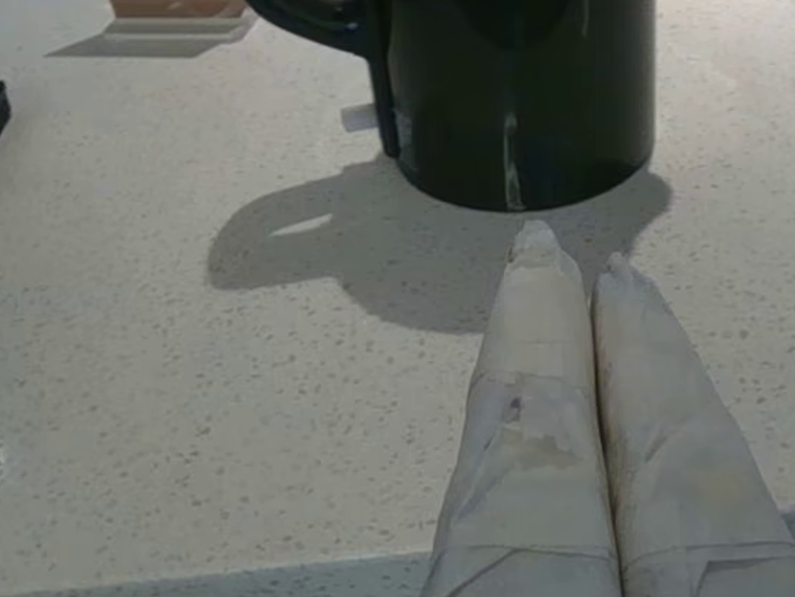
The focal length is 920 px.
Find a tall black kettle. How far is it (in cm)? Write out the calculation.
Position in the image: (494, 17)
Edge pixels: (273, 24), (653, 24)
Span in the image = 653 - 273 = 380 px
Physical span ≈ 17.1 cm
Distance from the camera = focal length * physical span / span in the image = 920 * 17.1 / 380 = 41.4 cm
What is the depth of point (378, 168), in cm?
48.0
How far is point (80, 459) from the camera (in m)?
0.351
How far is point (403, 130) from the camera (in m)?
0.443
